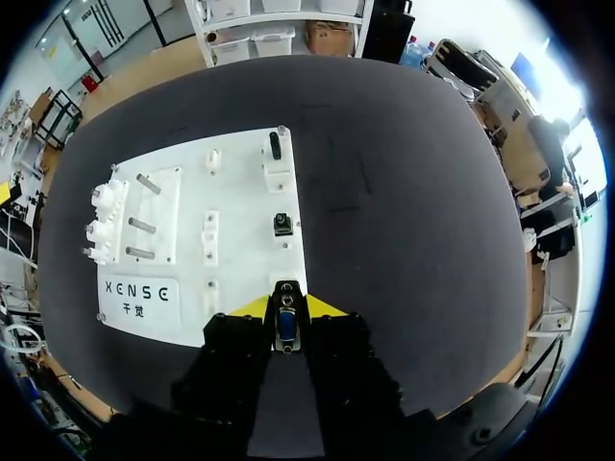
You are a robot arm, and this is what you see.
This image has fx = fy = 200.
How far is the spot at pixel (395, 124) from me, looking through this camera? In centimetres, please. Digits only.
25
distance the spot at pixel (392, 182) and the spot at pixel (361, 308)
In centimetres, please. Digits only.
15
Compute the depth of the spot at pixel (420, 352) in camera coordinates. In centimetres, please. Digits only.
17
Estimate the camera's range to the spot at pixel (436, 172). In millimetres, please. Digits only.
234
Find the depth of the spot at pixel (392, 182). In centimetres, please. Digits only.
23
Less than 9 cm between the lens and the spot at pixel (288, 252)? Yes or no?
No
